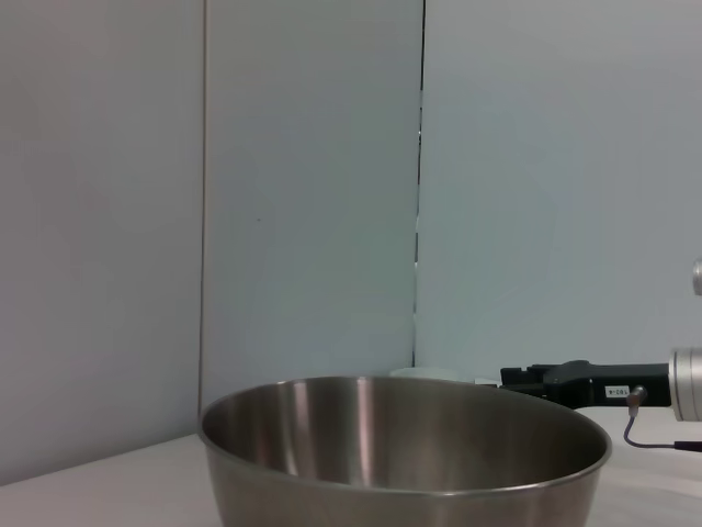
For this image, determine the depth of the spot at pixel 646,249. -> 79.0 centimeters from the camera.
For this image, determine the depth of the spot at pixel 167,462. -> 54.7 centimeters from the camera.
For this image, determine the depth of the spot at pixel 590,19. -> 81.9 centimeters from the camera.
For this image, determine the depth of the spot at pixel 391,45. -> 87.6 centimeters from the camera.
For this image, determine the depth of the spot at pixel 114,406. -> 57.1 centimeters from the camera.
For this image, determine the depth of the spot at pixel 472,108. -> 90.2 centimeters from the camera.
